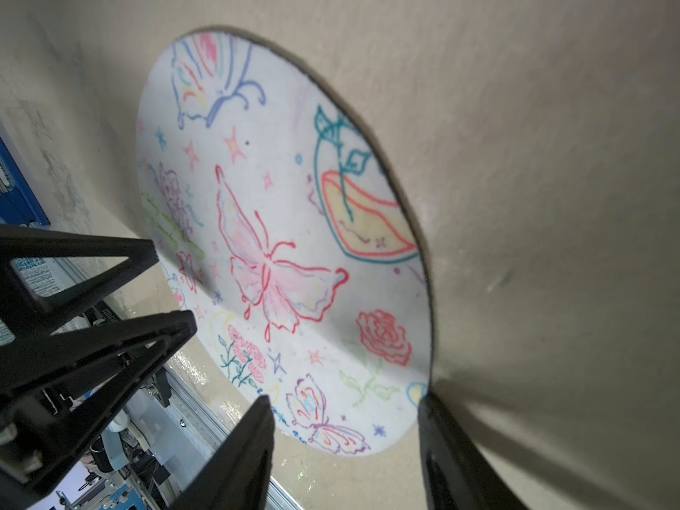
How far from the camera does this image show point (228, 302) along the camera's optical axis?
15.6 centimetres

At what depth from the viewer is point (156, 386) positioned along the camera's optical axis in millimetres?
332

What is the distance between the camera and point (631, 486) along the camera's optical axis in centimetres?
6.7

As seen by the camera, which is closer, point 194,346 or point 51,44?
point 51,44

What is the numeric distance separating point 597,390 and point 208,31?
0.445ft

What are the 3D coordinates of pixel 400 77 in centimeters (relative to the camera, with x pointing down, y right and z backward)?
(-3.6, 1.3, -6.1)

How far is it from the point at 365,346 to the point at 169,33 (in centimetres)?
12.0

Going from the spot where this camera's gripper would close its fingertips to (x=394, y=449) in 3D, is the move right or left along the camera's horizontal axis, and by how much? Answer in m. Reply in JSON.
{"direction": "right", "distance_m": 0.020}

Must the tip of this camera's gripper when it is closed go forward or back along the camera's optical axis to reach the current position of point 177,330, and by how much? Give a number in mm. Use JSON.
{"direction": "forward", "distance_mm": 54}

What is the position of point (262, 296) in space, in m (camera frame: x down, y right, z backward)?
(0.017, -0.035, -0.130)

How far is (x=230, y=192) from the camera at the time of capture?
111mm

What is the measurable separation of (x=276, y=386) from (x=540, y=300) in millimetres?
140

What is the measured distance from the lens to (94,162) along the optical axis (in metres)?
0.193

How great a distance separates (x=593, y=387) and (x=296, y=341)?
10.2 centimetres

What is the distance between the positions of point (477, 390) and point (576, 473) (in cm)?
2.9

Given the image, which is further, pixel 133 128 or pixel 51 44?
pixel 51 44

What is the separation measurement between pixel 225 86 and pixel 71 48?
0.126 m

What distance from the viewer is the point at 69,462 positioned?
0.128m

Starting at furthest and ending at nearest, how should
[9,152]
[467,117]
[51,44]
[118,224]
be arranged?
1. [9,152]
2. [118,224]
3. [51,44]
4. [467,117]

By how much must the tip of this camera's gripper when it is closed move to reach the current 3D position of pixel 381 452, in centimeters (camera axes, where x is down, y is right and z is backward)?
(3.0, 1.5, -3.0)

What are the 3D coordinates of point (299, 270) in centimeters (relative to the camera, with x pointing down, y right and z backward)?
(0.5, -1.5, -10.7)

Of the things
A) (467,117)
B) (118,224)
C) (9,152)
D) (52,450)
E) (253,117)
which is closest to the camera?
(467,117)

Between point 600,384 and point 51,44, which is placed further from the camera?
point 51,44

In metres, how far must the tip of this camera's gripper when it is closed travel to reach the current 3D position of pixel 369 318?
0.031

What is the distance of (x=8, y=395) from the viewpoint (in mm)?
102

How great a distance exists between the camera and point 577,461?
2.88 inches

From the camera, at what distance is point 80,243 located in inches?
6.32
